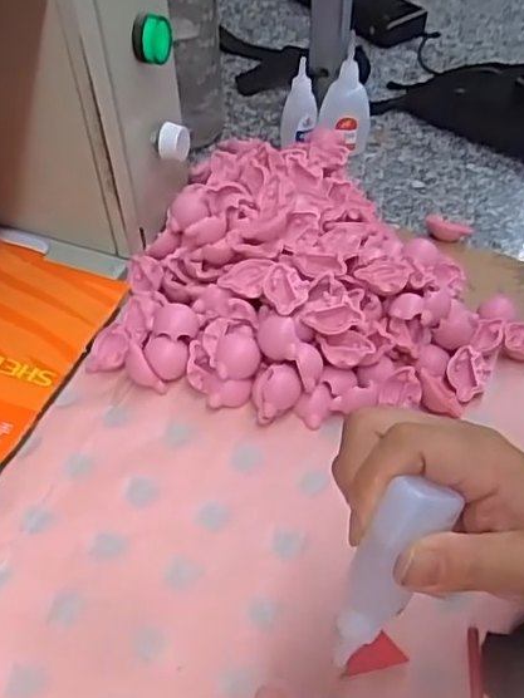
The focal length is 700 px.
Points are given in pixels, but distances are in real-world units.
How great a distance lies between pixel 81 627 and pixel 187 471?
10.5cm

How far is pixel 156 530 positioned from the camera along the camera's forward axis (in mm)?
388

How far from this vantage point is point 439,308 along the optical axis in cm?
44.6

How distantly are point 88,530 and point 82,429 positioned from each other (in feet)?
0.233

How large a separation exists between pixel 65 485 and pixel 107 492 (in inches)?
0.95

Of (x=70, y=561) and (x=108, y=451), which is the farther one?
(x=108, y=451)

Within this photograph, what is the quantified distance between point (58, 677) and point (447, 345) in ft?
0.986

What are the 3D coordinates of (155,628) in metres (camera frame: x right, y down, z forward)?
(-0.054, 0.142, 0.350)

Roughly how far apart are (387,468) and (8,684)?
0.734ft

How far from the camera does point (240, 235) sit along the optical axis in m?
0.469

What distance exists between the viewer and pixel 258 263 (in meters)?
0.456

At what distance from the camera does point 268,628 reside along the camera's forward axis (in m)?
0.353

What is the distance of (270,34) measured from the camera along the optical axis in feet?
2.573

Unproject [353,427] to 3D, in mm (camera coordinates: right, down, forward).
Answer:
(34, 30, 258)

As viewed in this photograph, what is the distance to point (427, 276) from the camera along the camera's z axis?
0.481m

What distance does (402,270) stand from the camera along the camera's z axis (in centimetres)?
45.9

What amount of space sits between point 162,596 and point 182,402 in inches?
5.05

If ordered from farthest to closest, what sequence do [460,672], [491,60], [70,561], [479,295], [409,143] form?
[491,60] > [409,143] > [479,295] > [70,561] > [460,672]

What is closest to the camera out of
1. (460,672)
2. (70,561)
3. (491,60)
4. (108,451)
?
(460,672)

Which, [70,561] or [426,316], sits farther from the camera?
[426,316]

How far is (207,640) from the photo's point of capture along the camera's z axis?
347 millimetres

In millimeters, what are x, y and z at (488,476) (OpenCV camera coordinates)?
(81, 46, 241)

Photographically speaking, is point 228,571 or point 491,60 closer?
point 228,571
